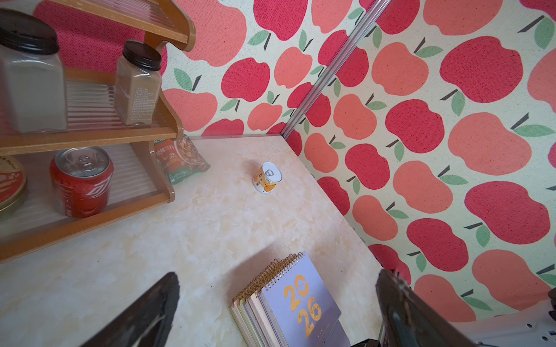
> How far is pixel (500, 81) from me, looking through this camera?
[A] 0.339 metres
[B] 0.859 metres
[C] 0.540 metres
[D] 1.367 metres
C
> Which one's nearer, pixel (265, 29) or pixel (123, 267)?
[A] pixel (123, 267)
[B] pixel (265, 29)
A
> please estimate depth for pixel (52, 197)
[A] 0.314 metres
[B] 0.152 metres
A
> Work out how much farther pixel (216, 44) lies from the camera than pixel (96, 106) does.
[A] 0.084 metres
[B] 0.178 metres
B
> Estimate how far from the lens pixel (233, 52) is.
[A] 0.134 metres
[B] 0.505 metres
[C] 0.260 metres
[D] 0.982 metres
B
> What's the spatial distance between pixel (233, 52) and pixel (265, 29)?
[A] 0.193 metres
[B] 0.105 metres
B
